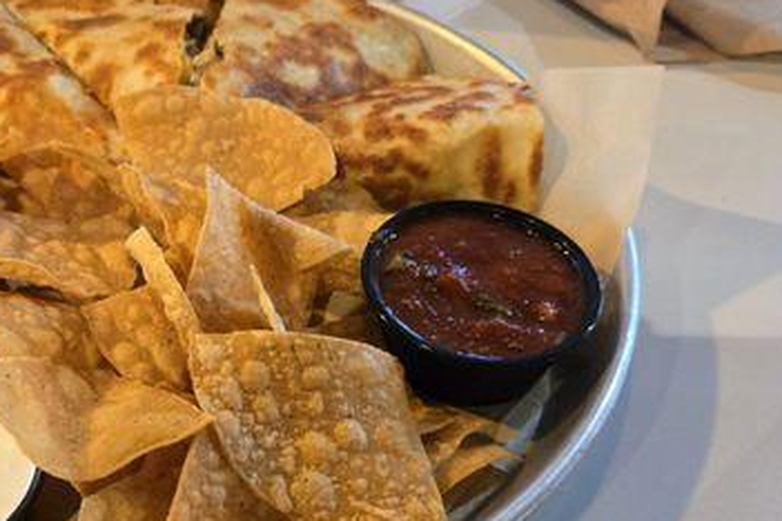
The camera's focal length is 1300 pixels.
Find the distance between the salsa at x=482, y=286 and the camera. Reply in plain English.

The salsa at x=482, y=286 has a depth from the camera of 372 millimeters.

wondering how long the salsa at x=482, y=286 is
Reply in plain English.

The estimate for the length of the salsa at x=482, y=286 is 59 millimeters.

